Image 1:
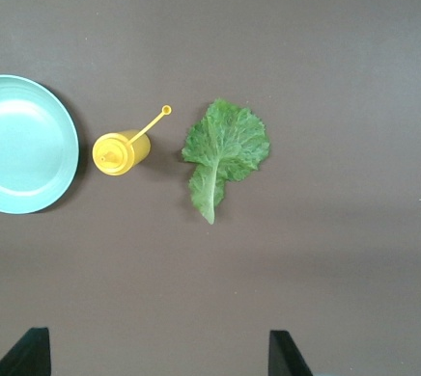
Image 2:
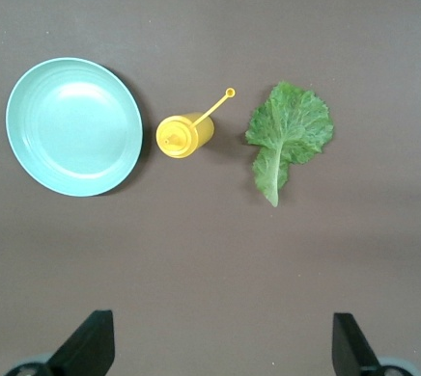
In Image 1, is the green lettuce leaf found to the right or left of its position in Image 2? left
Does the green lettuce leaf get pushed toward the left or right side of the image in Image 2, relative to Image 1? right
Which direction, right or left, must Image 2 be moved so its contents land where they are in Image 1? left
